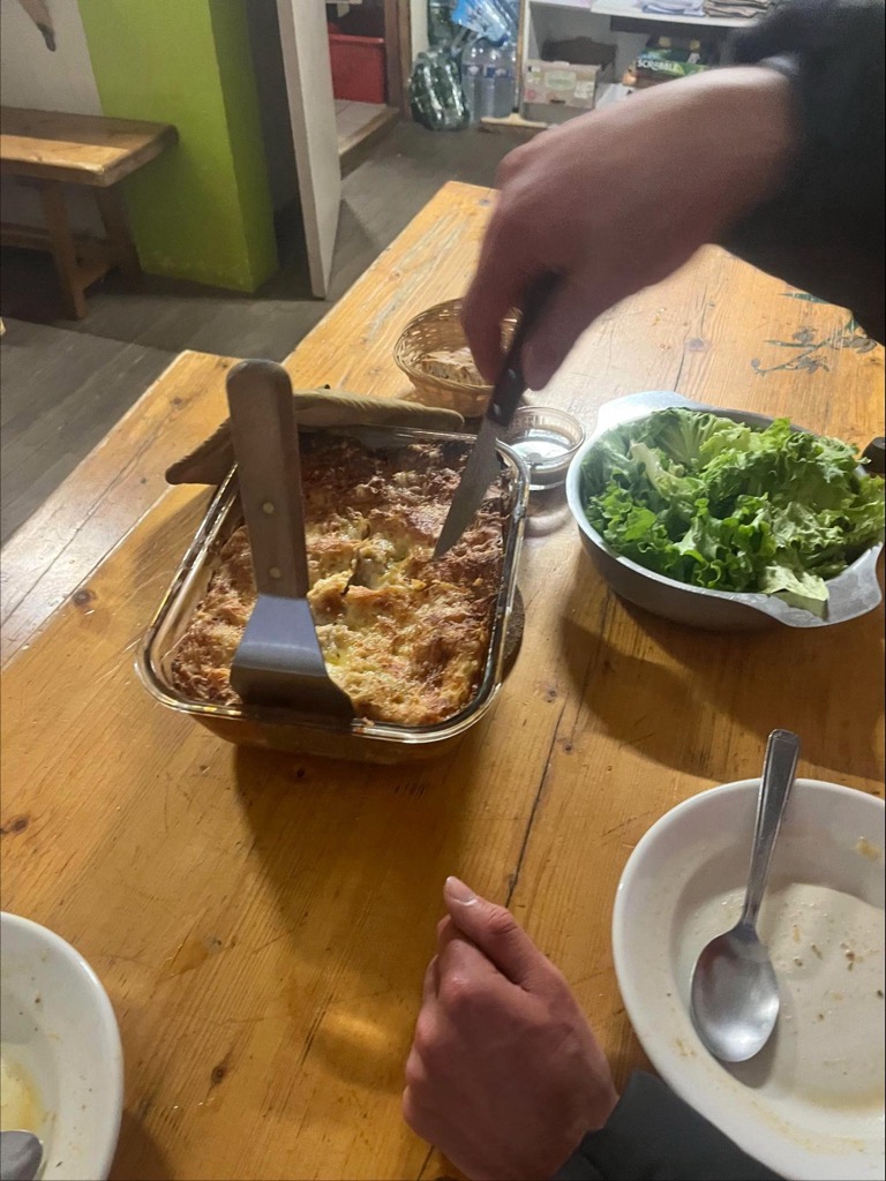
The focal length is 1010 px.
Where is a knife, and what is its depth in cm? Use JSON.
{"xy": [495, 423], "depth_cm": 68.9}
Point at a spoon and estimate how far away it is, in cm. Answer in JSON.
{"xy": [741, 947], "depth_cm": 57.3}
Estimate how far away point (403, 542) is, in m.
0.79
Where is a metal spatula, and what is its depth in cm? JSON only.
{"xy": [275, 553], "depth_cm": 56.5}
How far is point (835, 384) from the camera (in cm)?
103.0
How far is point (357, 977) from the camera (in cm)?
62.1
